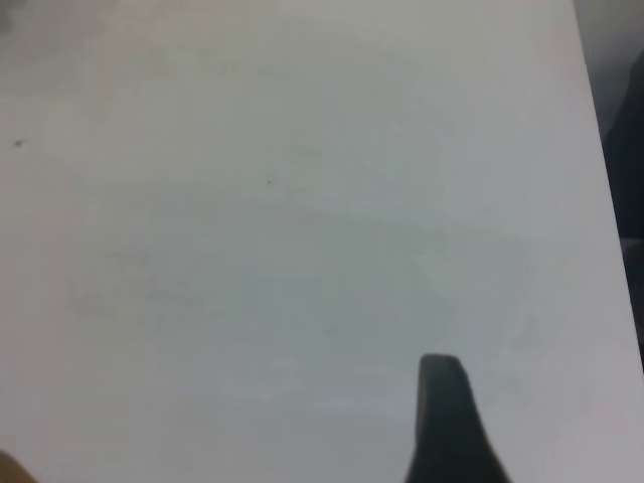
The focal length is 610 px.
the surface at (587, 393)–the surface at (102, 57) distance	50.9 centimeters
the surface at (554, 25)–the surface at (491, 46) distance	8.5 centimeters
the surface at (355, 34)–the surface at (138, 292) distance	34.8 centimeters
the surface at (587, 393) depth value	45.3 centimeters
viewer distance to the surface at (138, 292)	46.4 centimeters
distance camera to the surface at (491, 46)	63.8 centimeters
the surface at (554, 25) camera depth	66.3 centimeters
